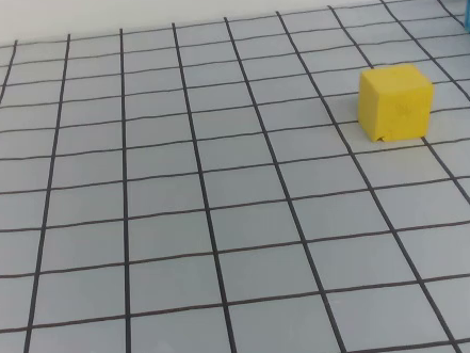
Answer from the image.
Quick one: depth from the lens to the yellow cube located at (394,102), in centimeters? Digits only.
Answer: 41.4
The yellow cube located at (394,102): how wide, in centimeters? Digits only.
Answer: 4.8
